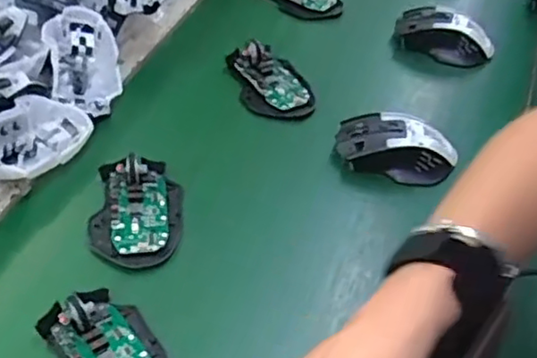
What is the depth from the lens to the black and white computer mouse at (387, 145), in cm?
58.0
